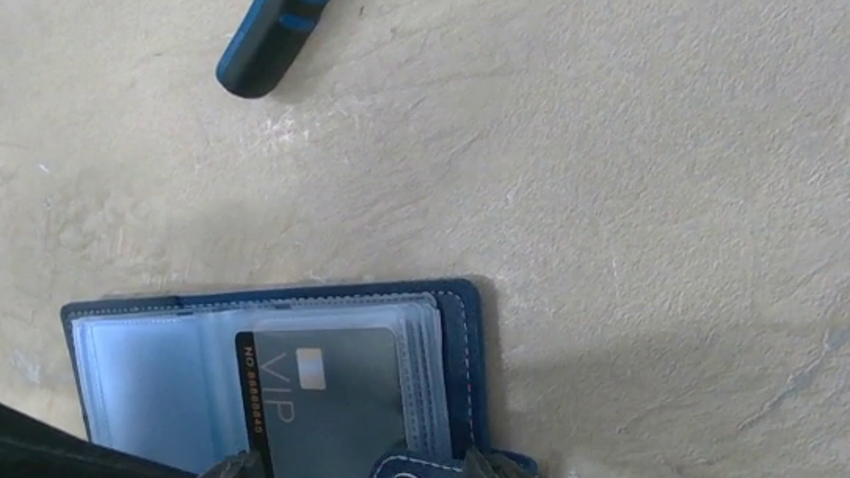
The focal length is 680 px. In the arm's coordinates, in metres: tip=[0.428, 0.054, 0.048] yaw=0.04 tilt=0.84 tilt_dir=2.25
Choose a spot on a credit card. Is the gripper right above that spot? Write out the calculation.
Credit card: at (322, 392)
Where the gripper would land: (417, 414)
Gap right in the picture ≈ -0.028 m
Gap up in the picture ≈ 0.001 m
Picture right, in the arm's axes = (cos(yaw), sin(yaw)) = (cos(0.04), sin(0.04)) = (0.999, 0.040)
Picture up, in the arm's axes = (-sin(yaw), cos(yaw)) = (-0.040, 0.999)
Move = gap right · picture right + gap up · picture up = -0.028 · (0.999, 0.040) + 0.001 · (-0.040, 0.999) = (-0.028, 0.000) m
Target = tip + move = (0.428, 0.054) + (-0.028, 0.000) = (0.400, 0.054) m
Length of the move = √((-0.028)² + 0.000²) = 0.028 m
Lined up (within 0.02 m)? 0.028 ≥ 0.02, so no
